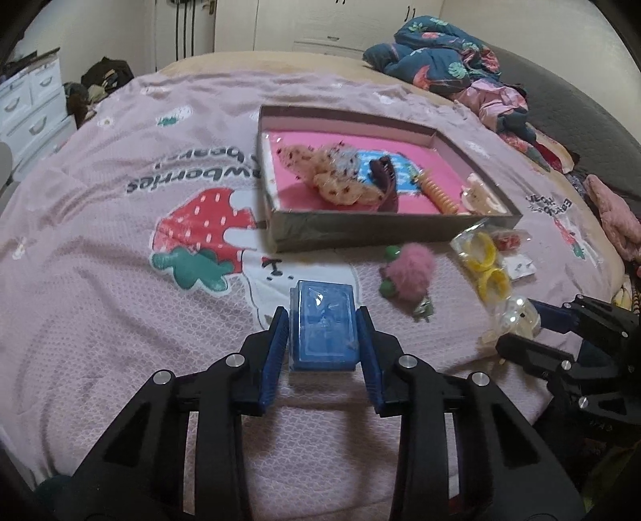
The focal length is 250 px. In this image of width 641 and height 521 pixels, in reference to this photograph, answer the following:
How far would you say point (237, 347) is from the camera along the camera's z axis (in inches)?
5.00

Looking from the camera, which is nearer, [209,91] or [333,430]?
[333,430]

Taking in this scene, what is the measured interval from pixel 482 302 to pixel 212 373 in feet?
0.692

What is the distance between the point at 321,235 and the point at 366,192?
61mm

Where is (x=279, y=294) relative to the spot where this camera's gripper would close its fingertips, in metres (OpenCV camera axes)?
(-0.026, -0.010, 0.024)

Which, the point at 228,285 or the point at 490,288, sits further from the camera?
the point at 490,288

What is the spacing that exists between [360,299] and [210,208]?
14.5 cm

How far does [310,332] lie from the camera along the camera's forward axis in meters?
0.104

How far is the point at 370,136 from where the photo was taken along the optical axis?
35.1cm

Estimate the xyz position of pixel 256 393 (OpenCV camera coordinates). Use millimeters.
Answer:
(-20, 43, 66)

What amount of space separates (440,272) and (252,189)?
186 millimetres

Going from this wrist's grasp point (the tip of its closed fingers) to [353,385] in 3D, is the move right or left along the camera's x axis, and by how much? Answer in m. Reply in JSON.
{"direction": "right", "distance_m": 0.019}

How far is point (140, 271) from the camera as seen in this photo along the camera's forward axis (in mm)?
139

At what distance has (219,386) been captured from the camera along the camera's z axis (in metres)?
0.064

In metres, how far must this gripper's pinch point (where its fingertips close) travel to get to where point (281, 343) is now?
0.034

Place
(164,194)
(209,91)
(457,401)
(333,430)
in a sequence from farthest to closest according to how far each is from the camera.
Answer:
1. (209,91)
2. (164,194)
3. (333,430)
4. (457,401)

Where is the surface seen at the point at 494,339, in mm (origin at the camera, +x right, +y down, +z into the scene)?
(109, 53, 120)

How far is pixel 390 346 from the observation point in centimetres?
8.8

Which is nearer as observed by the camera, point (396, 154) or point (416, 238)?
point (416, 238)

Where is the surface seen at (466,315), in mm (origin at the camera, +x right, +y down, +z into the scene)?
(118, 48, 169)

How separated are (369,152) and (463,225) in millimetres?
165

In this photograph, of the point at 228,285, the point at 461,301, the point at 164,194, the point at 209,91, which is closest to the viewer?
the point at 228,285

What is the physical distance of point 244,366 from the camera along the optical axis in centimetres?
7.4

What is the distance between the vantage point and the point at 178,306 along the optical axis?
133 millimetres

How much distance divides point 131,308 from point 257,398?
0.119 m

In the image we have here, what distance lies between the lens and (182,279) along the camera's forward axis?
14.1 centimetres

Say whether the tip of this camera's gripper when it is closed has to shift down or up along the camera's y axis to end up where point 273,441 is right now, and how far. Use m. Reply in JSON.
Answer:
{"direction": "down", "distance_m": 0.061}
